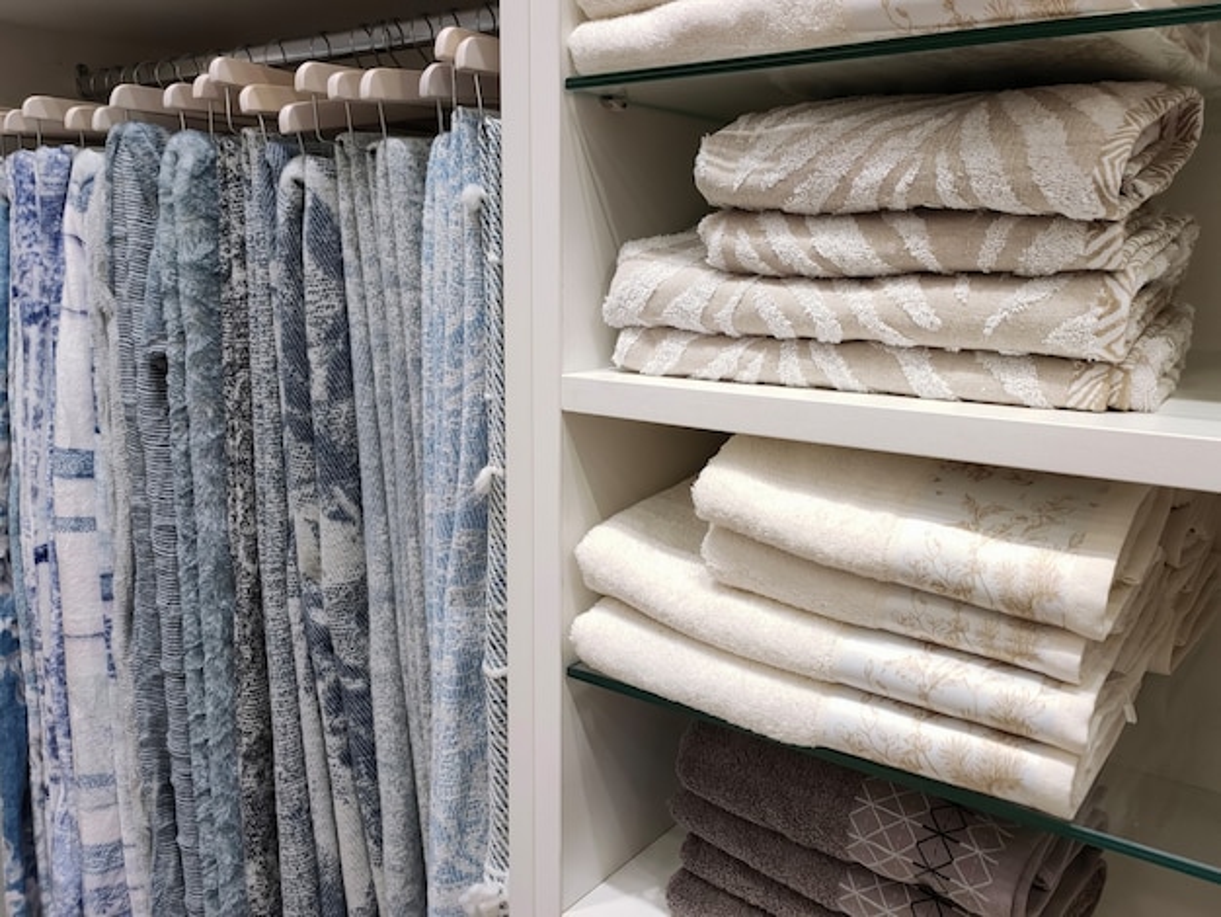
Input: Tell me: the wooden hanger at column 246, row 73 or the stack of folded towels at column 931, row 252, which is nearer the camera?
Output: the stack of folded towels
Input: how far apart the wooden hanger at column 246, row 73 and the folded towel at column 896, row 301
In centimetres, please.
Output: 67.4 cm
Input: What's the distance to the point at column 586, row 348 from the camera position (centimetres)?
Output: 111.7 cm
